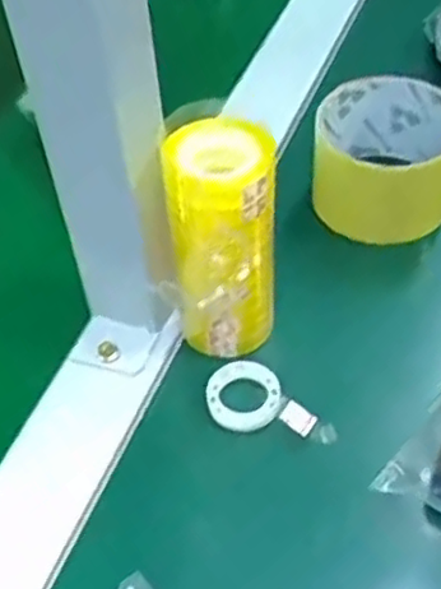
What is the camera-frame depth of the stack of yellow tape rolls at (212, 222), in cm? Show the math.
Edge pixels: (218, 116), (218, 357)
True size parallel to the image plane ≈ 11.5 cm
Size in the image = 357 - 116 = 241 px
Focal length ≈ 820 px
Depth = focal length × true size / size in the image = 820 × 11.5 / 241 = 39.1 cm
